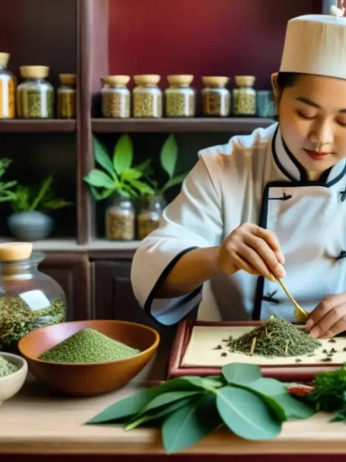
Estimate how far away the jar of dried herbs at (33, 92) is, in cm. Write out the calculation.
Edges: (35, 65), (35, 118)
Real size: about 21.2 cm
Size in the image = 118 - 65 = 53 px
Focal length: about 770 px
Distance from the camera = focal length * real size / size in the image = 770 * 21.2 / 53 = 308.0 cm
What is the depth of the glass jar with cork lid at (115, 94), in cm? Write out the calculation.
Edges: (115, 75), (115, 118)
Real size: about 17.1 cm
Size in the image = 118 - 75 = 43 px
Distance from the camera = focal length * real size / size in the image = 770 * 17.1 / 43 = 306.2 cm
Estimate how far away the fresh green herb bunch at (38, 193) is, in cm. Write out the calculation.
Edges: (10, 201), (72, 203)
Real size: about 25.9 cm
Size in the image = sqrt((72 - 10)^2 + (203 - 201)^2) = 62 px
Distance from the camera = focal length * real size / size in the image = 770 * 25.9 / 62 = 321.7 cm
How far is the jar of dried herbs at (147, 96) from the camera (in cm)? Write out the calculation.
Edges: (147, 74), (147, 118)
Real size: about 17.5 cm
Size in the image = 118 - 74 = 44 px
Distance from the camera = focal length * real size / size in the image = 770 * 17.5 / 44 = 306.2 cm
